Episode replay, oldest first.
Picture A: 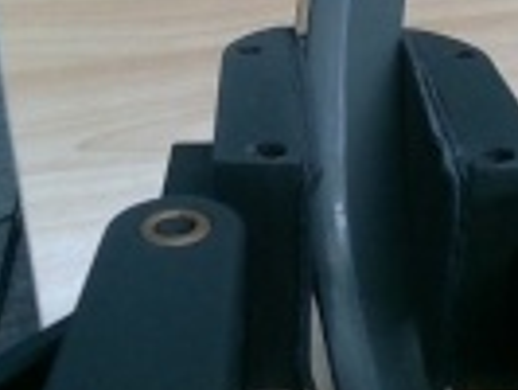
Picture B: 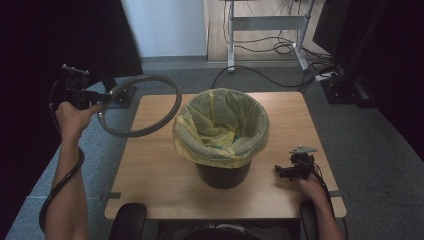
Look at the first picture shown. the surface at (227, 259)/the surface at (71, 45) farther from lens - The surface at (71, 45).
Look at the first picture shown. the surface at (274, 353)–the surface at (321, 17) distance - 3.9 centimeters.
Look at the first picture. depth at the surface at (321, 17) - 9.9 centimeters.
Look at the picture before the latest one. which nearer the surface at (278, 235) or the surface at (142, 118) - The surface at (278, 235).
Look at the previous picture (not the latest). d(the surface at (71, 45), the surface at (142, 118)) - 4.9 centimeters.
